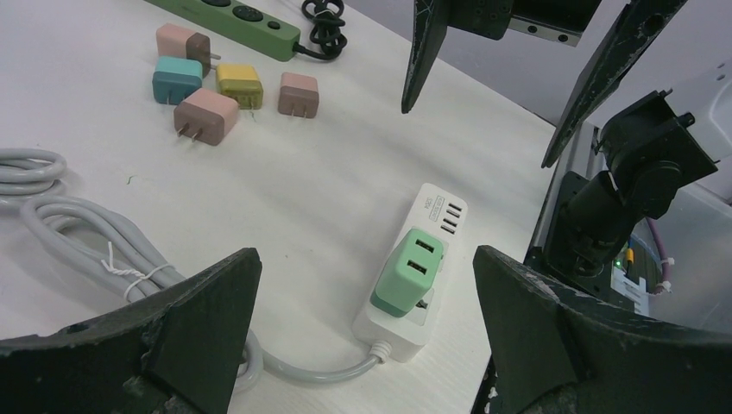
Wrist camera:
If the box drawn around the white power strip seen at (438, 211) is expanded until it covers the yellow plug seen at (237, 79) too, which vertical edge of the box stays where it was, the right or left one?
right
If the two objects switched spots, which would shift right in the camera's view, the yellow plug seen at (237, 79) or the white power strip?
the yellow plug
Turn the image a quarter turn anticlockwise: which of the yellow plug seen at (237, 79) or the white power strip is then nearer the right-hand edge?
the white power strip
